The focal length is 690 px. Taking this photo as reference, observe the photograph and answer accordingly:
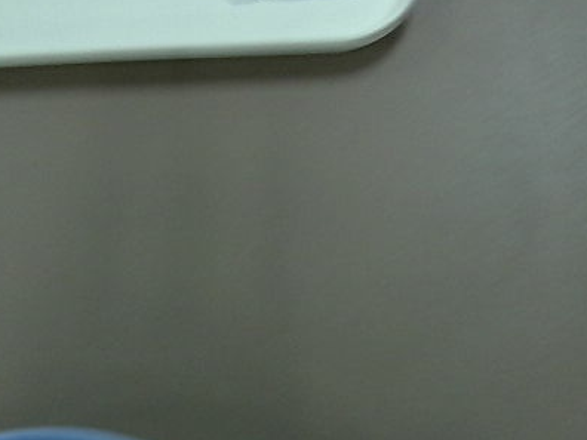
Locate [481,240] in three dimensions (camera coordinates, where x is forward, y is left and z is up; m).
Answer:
(0.268, -0.073, -0.008)

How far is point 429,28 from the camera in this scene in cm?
31.2

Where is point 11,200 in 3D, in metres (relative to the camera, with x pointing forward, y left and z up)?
(0.305, 0.126, 0.009)

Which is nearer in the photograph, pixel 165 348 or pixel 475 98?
pixel 165 348

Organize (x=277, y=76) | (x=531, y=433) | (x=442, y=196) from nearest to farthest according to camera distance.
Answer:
1. (x=531, y=433)
2. (x=442, y=196)
3. (x=277, y=76)

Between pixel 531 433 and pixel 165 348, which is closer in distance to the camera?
pixel 531 433

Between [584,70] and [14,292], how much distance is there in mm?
258

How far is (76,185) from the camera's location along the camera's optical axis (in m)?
0.303

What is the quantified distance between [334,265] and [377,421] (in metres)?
0.062

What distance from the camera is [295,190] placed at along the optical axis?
0.288 m

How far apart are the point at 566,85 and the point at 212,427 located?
0.661 feet

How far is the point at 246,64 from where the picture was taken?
0.318 m

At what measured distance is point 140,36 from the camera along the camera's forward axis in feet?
1.087

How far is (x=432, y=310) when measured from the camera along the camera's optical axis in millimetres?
259

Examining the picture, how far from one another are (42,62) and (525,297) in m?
0.244

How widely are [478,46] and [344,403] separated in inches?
6.56

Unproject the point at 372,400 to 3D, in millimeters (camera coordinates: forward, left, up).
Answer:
(248, -29, -66)

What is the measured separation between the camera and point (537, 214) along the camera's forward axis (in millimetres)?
269

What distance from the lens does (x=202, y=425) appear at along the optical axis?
25.3 centimetres

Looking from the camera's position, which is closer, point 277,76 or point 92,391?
point 92,391

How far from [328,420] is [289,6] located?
191 mm

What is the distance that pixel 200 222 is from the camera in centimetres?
28.7

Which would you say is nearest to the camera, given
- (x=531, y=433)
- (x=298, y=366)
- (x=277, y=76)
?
(x=531, y=433)
